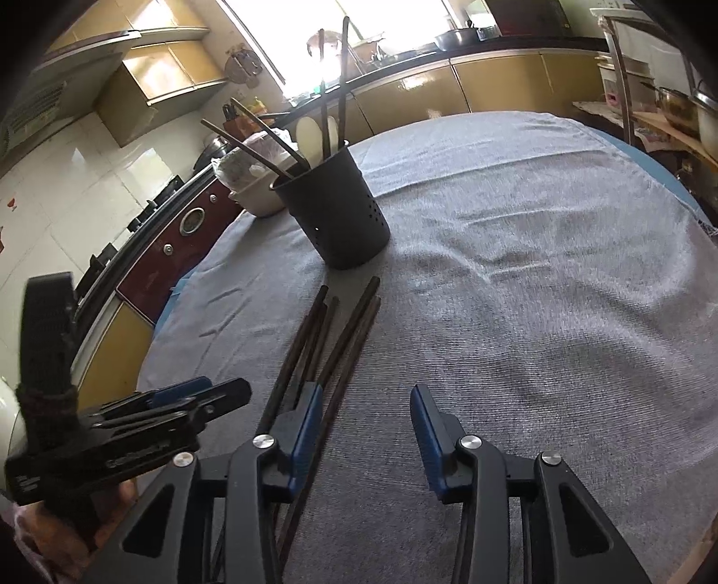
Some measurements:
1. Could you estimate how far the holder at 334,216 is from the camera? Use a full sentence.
The z-distance from the camera to the holder at 334,216 is 218 mm.
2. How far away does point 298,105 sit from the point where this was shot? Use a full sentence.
Point 298,105 is at a depth of 1290 mm.
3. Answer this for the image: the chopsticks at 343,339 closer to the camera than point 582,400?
nope
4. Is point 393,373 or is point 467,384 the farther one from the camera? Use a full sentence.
For point 393,373 versus point 467,384, the deeper object is point 393,373.
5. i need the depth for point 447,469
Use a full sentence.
The z-distance from the camera to point 447,469 is 70 mm.
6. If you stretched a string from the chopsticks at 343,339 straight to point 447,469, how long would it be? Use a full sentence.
As the crow flies, the chopsticks at 343,339 to point 447,469 is 141 mm.
